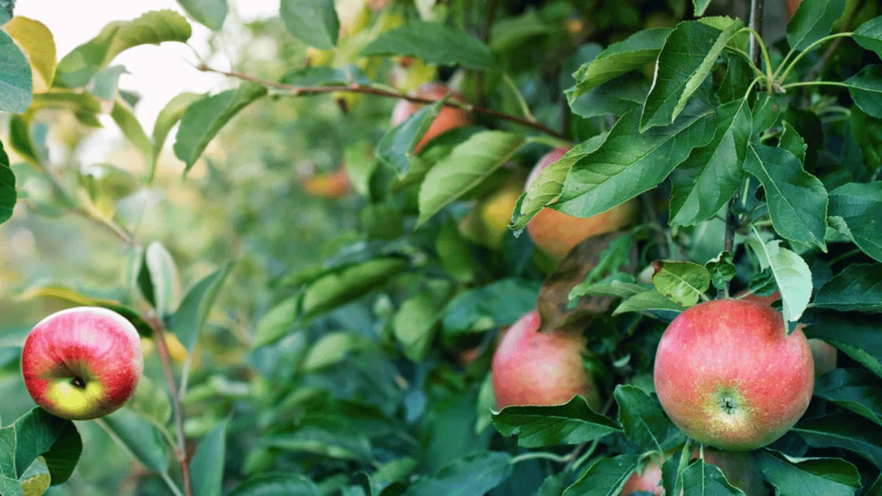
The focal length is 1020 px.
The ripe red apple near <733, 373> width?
Somewhere near 7.4 cm.

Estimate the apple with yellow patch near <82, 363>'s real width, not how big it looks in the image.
Around 6.2 cm across.

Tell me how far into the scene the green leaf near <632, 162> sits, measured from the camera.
The green leaf near <632, 162> sits about 51.1 cm away.

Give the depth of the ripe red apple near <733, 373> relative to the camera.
50.1 cm, roughly.

